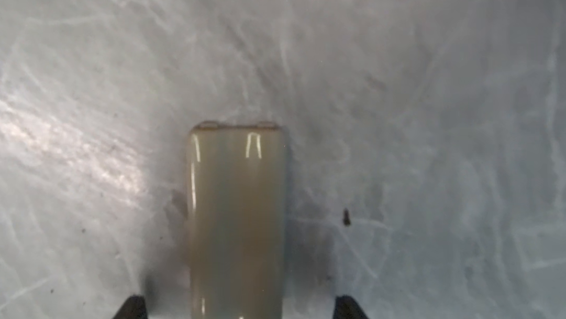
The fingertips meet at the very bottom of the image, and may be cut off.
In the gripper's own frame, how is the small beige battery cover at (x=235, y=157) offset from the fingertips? left 0.1 centimetres, up 4.1 centimetres and forward 0.8 centimetres
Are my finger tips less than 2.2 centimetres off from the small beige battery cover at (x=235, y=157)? no
